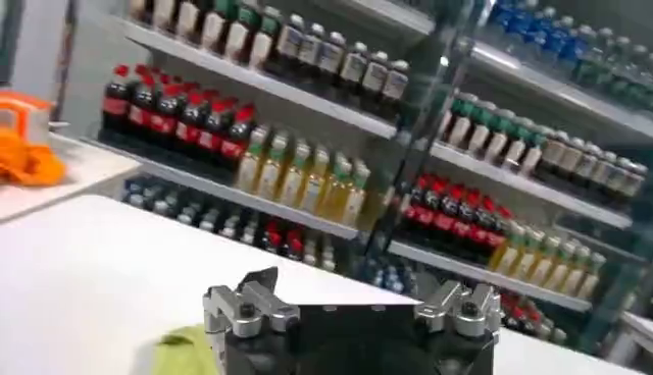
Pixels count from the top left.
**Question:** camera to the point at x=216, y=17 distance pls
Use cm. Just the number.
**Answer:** 97.7

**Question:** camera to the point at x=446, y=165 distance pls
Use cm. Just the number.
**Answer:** 140.7

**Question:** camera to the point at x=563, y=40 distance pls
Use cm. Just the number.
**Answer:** 113.4

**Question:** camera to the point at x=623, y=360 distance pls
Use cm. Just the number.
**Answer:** 115.5

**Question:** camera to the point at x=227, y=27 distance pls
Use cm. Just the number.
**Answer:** 99.9

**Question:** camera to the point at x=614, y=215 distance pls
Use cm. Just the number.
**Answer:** 124.7

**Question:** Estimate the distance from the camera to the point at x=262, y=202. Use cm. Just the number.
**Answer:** 105.6

